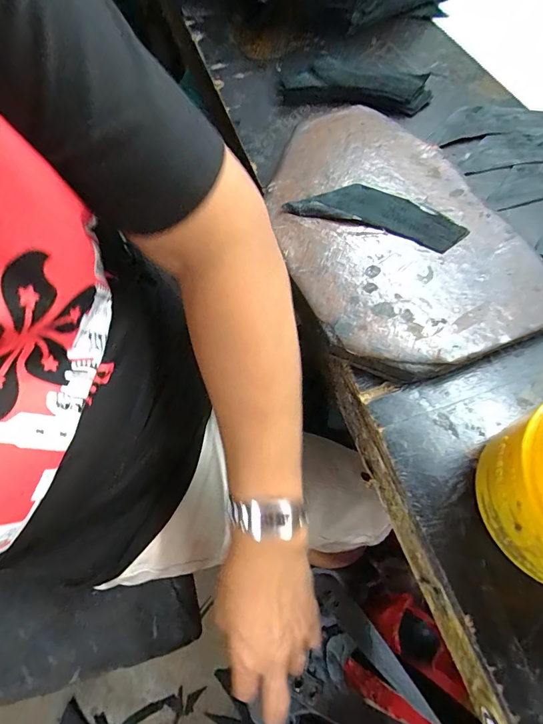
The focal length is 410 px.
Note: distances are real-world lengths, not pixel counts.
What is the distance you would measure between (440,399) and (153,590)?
0.36 metres

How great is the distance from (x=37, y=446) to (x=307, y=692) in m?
0.53

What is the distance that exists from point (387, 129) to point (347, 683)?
62.4cm

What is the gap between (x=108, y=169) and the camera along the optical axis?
18.9 cm

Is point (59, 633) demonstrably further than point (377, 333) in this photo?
Yes

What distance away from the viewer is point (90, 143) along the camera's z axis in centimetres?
17.7

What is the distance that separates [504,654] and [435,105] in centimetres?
44.7

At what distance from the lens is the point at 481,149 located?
1.192ft

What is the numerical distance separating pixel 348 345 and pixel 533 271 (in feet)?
0.47

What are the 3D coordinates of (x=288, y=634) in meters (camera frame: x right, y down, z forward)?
(0.012, 0.194, 0.289)

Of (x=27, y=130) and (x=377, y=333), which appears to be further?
(x=377, y=333)

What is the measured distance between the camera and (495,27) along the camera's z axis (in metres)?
0.61

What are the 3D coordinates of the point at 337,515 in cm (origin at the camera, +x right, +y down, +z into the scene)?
(7.4, 17.0, 45.0)

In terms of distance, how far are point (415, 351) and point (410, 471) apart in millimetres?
78

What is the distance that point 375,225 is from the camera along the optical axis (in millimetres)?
317

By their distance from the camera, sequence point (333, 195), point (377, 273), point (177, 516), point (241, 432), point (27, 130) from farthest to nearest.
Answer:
point (177, 516) → point (333, 195) → point (377, 273) → point (241, 432) → point (27, 130)

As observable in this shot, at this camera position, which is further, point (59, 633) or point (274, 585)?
point (59, 633)

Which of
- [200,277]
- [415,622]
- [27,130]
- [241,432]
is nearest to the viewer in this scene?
[27,130]

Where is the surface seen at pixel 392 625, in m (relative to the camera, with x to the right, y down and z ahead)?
(0.140, 0.304, 0.468)

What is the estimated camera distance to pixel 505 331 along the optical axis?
0.27 meters

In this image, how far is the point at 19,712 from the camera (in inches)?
31.26

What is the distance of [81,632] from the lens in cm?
41.6

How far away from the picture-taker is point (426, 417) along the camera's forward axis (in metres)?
0.27
